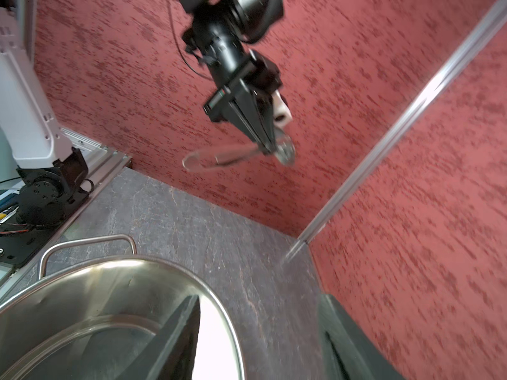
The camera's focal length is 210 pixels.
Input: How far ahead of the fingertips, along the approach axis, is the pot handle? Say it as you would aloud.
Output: fourteen centimetres
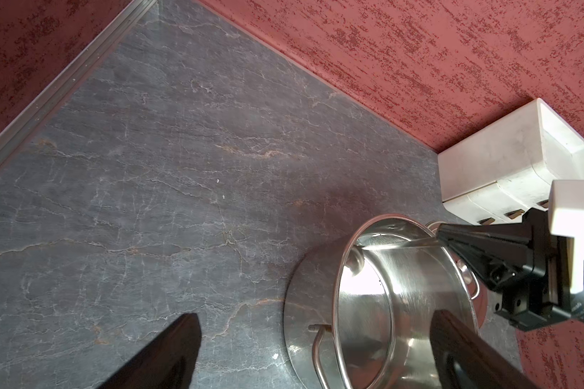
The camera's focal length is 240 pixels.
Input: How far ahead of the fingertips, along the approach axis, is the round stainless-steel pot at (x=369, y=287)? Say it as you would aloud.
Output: twenty-nine centimetres
